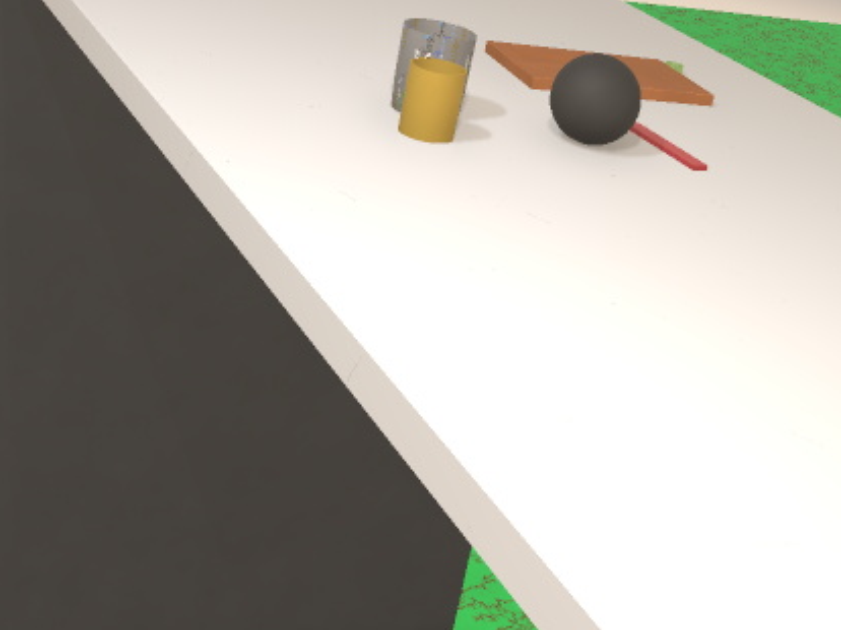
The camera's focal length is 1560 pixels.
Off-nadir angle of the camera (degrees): 67 degrees
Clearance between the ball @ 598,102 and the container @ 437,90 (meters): 0.08 m
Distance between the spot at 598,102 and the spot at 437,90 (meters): 0.12 m
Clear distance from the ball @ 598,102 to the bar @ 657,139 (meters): 0.03 m
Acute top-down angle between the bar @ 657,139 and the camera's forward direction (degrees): 30 degrees
